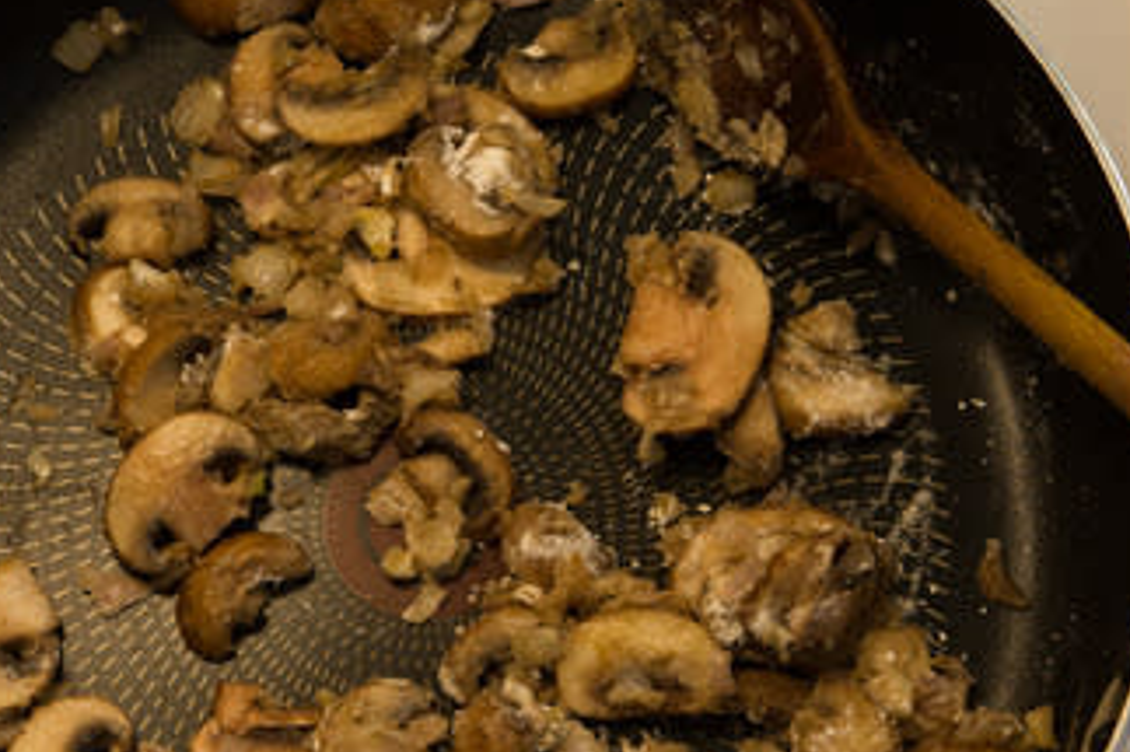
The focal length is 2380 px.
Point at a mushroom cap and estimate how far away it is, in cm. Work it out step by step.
Location: (690, 330)
Endpoints: (673, 431), (708, 232)
Size in the image = √((708 − 673)² + (431 − 232)²) = 202 px
True size ≈ 4.1 cm
Depth = focal length × true size / size in the image = 2380 × 4.1 / 202 = 48.3 cm
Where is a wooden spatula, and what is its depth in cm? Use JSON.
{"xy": [820, 134], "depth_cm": 47.9}
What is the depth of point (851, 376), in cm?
48.3
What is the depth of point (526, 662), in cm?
47.3
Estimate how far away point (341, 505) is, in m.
0.491
